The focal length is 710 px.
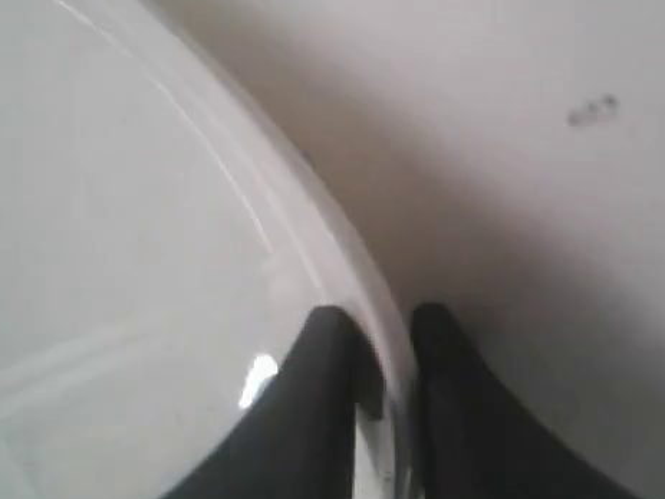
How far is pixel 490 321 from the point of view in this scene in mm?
115

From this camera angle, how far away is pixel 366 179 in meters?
0.124

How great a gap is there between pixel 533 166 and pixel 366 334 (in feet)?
0.126

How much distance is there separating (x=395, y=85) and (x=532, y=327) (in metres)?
0.045

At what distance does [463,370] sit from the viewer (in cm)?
9.9

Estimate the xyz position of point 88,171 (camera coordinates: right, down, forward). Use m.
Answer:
(-0.055, -0.018, 0.162)

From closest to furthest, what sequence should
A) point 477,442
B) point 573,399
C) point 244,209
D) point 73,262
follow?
point 477,442 < point 573,399 < point 244,209 < point 73,262

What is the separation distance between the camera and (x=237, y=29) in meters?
0.135

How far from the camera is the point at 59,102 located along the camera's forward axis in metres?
0.161

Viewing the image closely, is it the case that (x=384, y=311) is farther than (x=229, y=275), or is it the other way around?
(x=229, y=275)

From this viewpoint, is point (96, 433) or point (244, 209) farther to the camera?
point (96, 433)

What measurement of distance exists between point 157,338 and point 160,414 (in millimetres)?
20

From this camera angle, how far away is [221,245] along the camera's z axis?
14.4 centimetres

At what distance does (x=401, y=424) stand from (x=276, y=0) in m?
0.077

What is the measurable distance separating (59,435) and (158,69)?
11.2 cm

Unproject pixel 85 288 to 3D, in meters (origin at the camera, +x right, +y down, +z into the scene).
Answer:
(-0.059, 0.009, 0.175)

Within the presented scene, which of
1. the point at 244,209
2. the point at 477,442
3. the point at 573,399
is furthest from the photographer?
the point at 244,209

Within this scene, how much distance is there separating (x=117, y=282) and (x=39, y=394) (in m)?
0.056

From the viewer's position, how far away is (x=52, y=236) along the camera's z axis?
177 mm

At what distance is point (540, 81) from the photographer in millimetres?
101

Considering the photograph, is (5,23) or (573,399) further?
(5,23)

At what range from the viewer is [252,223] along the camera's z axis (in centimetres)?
13.8

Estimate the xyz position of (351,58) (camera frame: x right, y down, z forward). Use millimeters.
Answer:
(3, -33, 121)
